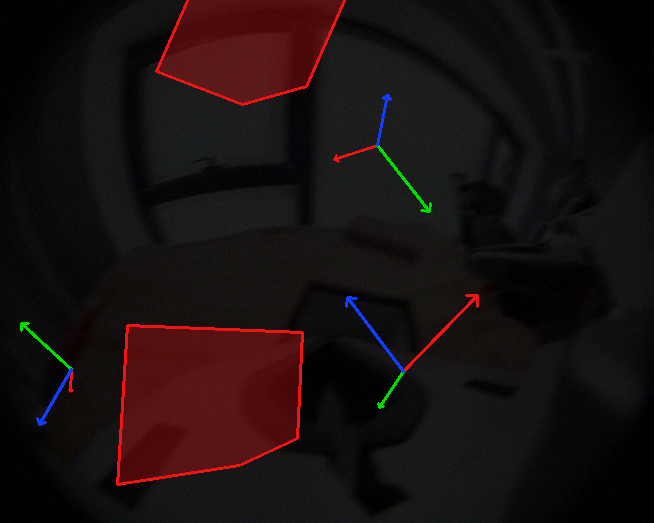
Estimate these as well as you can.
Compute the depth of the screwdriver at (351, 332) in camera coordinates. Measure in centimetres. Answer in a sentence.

Relative to the camera, the screwdriver at (351, 332) sits at a depth of 21.2 cm.

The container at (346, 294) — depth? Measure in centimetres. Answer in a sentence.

In camera coordinates, the container at (346, 294) has a depth of 17.8 cm.

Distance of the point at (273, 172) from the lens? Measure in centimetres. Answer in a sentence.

In camera coordinates, the point at (273, 172) has a depth of 66.7 cm.

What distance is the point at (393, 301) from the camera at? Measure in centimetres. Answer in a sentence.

The photo places the point at (393, 301) at a depth of 16.7 cm.

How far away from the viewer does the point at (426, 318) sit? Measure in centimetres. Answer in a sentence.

From the lens, the point at (426, 318) is about 25.3 cm away.

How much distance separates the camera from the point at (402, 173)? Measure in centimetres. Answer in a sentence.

Along the camera's viewing axis, the point at (402, 173) is 88.4 cm out.

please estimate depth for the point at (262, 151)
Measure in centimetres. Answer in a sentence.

The distance from the camera to the point at (262, 151) is 64.5 cm.

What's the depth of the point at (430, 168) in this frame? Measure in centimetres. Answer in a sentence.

Seen from the camera, the point at (430, 168) lies at a depth of 89.4 cm.

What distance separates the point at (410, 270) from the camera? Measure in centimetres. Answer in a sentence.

The point at (410, 270) has a depth from the camera of 37.1 cm.

